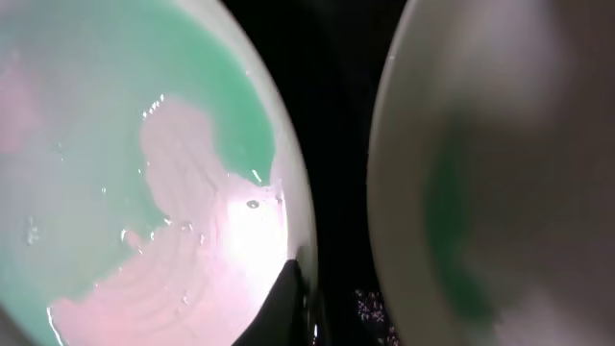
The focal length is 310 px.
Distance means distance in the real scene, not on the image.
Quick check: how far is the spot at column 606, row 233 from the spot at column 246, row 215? About 9.3cm.
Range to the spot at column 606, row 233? About 7.2cm.
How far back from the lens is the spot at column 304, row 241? About 9.4cm.
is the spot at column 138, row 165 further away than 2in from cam Yes.
